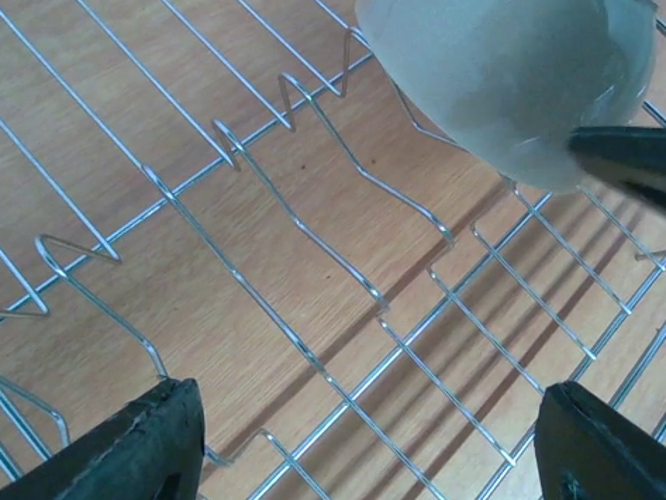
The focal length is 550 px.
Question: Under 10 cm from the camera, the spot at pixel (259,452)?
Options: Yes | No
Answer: No

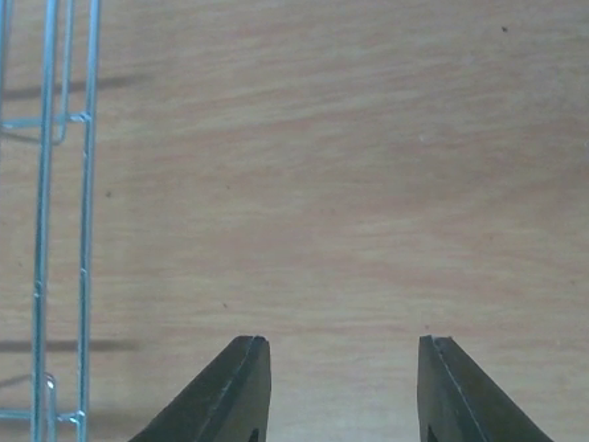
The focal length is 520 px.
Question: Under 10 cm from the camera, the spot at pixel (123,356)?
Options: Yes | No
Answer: No

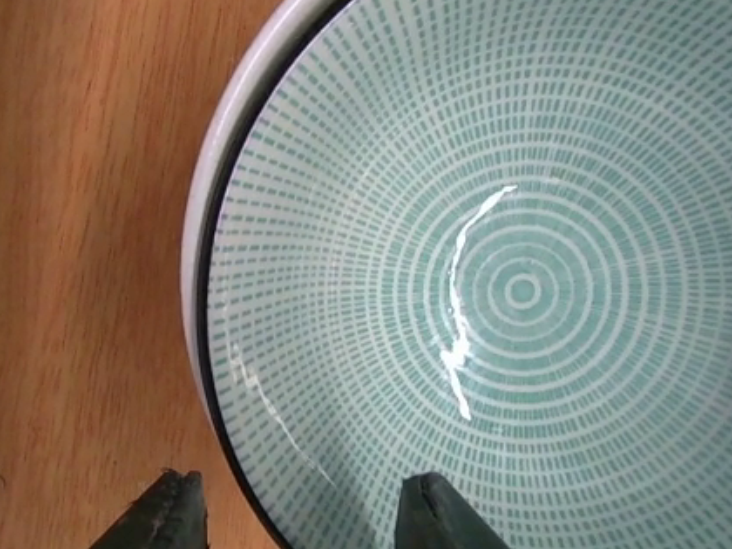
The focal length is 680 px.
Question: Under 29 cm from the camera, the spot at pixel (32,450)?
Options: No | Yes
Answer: Yes

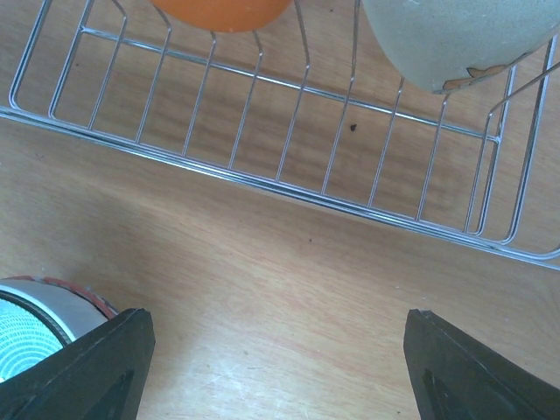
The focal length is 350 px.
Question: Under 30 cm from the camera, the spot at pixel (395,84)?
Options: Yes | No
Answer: Yes

